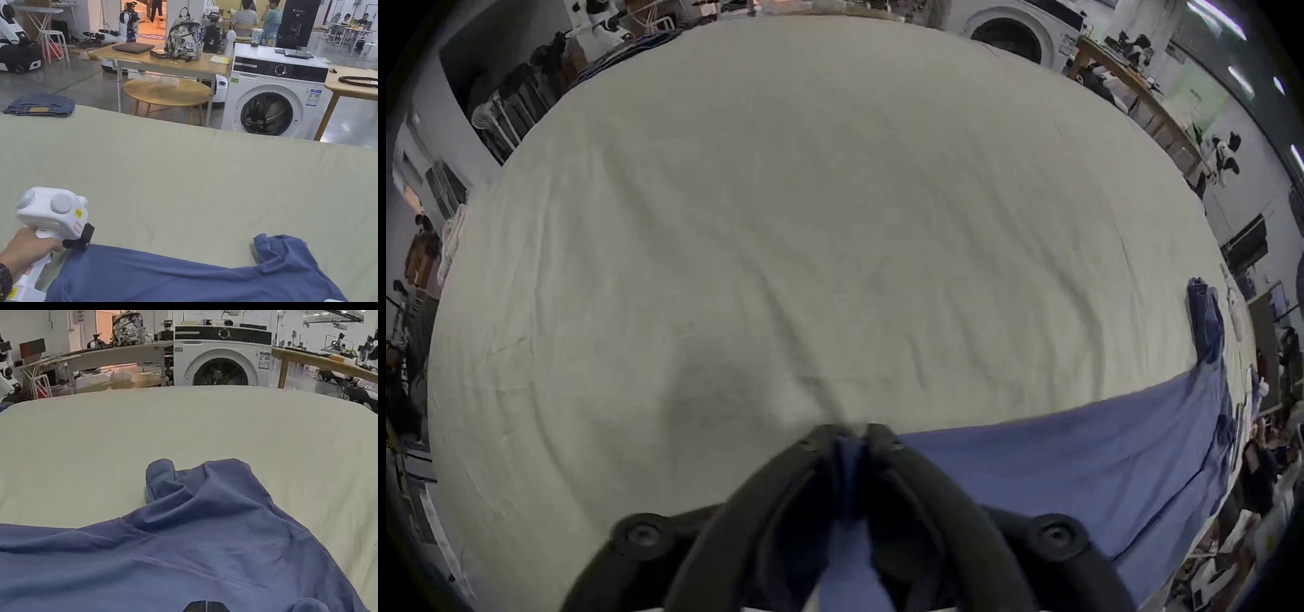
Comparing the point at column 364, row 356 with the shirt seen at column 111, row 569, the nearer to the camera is the shirt seen at column 111, row 569.
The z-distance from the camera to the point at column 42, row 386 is 374 cm.
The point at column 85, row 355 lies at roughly 140 cm from the camera.
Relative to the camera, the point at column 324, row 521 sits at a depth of 26 cm.
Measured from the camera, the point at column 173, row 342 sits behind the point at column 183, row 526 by 104 cm.
